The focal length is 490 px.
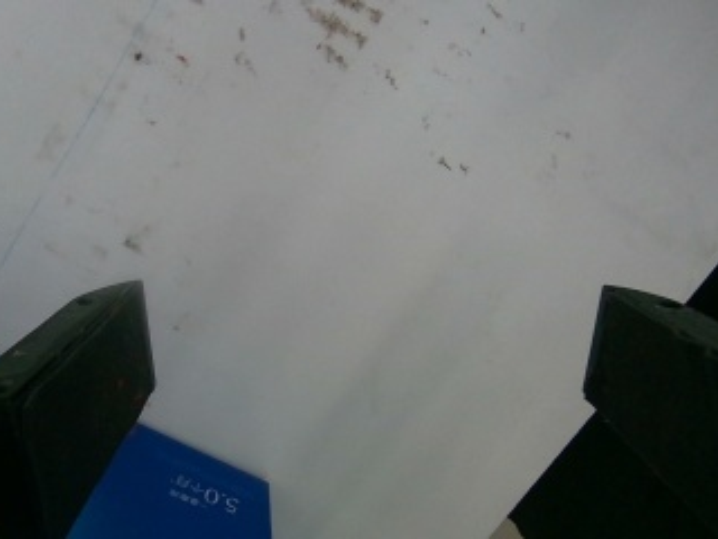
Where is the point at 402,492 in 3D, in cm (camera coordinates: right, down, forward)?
(2.4, 12.6, 27.6)

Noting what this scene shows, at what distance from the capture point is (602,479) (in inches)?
17.47

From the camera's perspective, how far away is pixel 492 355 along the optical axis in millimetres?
268

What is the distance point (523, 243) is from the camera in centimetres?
25.5

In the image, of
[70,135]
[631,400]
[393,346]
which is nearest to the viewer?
[631,400]

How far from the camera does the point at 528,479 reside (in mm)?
303

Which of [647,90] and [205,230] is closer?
[205,230]

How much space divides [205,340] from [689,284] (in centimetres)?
27.4

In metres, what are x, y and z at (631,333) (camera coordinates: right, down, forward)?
(0.045, 0.011, 0.085)

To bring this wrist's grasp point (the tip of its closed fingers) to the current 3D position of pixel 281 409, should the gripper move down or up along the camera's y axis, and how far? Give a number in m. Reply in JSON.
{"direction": "down", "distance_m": 0.061}

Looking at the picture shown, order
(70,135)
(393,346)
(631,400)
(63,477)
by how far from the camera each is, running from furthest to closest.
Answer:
(393,346) → (70,135) → (631,400) → (63,477)

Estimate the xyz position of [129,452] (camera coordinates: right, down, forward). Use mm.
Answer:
(-98, 78, 198)

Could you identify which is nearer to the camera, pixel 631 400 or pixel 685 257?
pixel 631 400

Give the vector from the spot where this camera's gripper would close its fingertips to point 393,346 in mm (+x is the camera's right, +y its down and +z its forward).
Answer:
(17, 31, 134)

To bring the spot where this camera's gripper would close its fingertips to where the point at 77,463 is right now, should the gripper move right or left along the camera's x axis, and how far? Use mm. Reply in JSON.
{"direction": "left", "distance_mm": 41}

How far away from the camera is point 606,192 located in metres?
0.262

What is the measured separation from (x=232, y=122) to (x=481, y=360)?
175mm

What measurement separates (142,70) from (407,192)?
0.400ft

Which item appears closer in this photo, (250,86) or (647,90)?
(250,86)

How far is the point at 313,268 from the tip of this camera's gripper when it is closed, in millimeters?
112

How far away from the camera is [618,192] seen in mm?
264

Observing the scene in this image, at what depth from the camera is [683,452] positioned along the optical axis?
0.075 meters

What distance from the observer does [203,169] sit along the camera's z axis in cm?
19.7

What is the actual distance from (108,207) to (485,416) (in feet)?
0.726

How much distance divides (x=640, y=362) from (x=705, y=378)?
0.041 feet

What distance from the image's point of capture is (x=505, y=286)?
0.258m

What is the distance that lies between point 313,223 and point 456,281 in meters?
0.080
